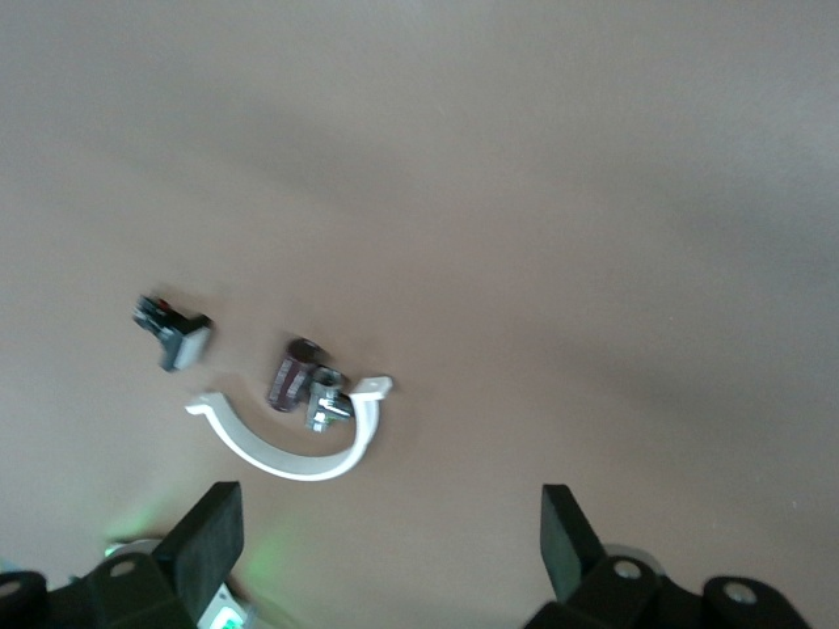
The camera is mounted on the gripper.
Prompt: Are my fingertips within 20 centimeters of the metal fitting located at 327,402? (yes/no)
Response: No

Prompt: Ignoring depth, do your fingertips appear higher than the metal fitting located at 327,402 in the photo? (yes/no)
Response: No

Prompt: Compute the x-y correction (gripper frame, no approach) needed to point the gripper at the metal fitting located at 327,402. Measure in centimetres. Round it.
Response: Left: 7 centimeters, then down: 3 centimeters

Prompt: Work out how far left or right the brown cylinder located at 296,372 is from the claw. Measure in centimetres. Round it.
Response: Left: 9 centimeters

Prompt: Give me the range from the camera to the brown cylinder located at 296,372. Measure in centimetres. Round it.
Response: 41 centimeters

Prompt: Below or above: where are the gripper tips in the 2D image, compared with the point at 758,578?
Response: Above

